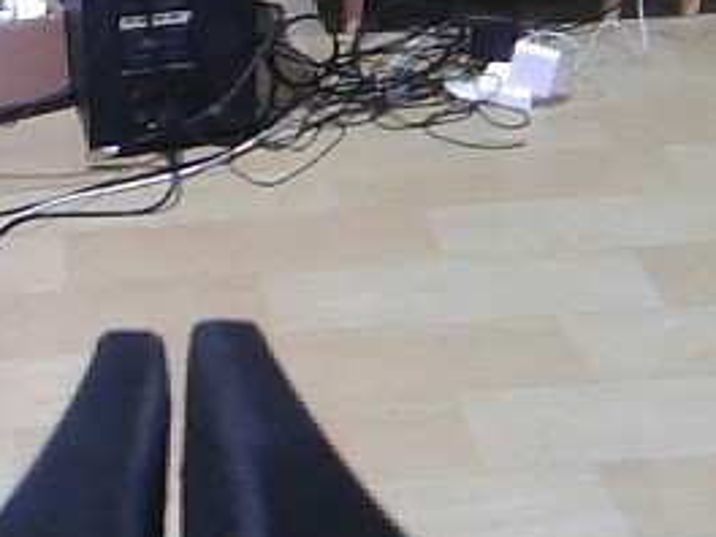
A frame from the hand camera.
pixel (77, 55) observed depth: 190.4 centimetres
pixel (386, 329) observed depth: 163.2 centimetres
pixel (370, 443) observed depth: 147.5 centimetres
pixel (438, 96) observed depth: 212.0 centimetres
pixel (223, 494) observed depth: 9.2 centimetres
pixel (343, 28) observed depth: 229.4 centimetres
